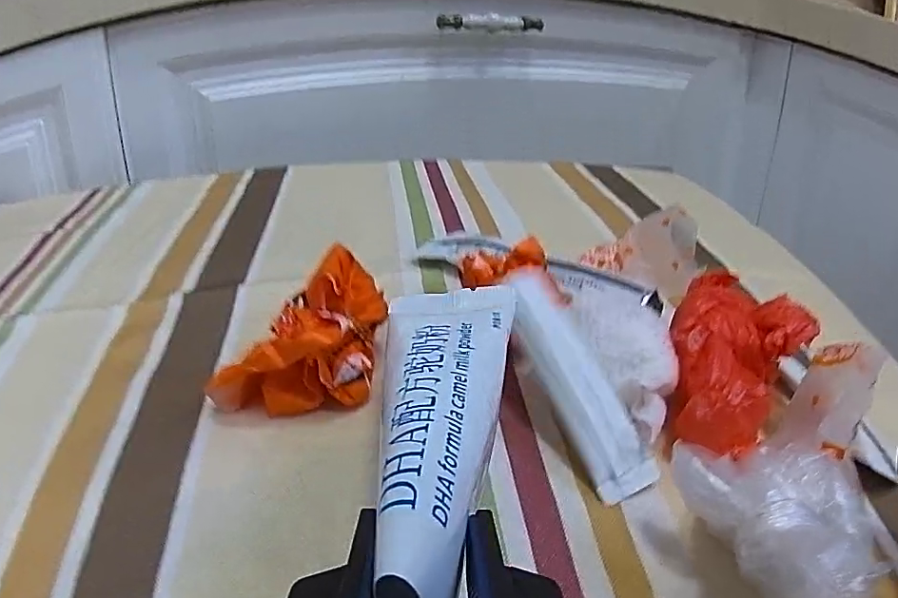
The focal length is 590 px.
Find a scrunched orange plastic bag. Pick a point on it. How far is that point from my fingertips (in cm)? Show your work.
Where the fingertips would meet: pixel (427, 538), depth ≈ 13.1 cm
Scrunched orange plastic bag: pixel (313, 360), depth ≈ 20.4 cm
Ahead = object depth - fingertip depth = 20.4 - 13.1 = 7.3 cm
Right of the fingertips ≈ -4.0 cm
Down from the fingertips ≈ -4.4 cm
Straight-line distance = √(ahead² + right² + down²) = √(7.3² + (-4.0)² + (-4.4)²) = 9.4 cm
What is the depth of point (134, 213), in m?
0.405
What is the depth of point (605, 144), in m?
0.674
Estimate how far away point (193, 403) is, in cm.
22.7
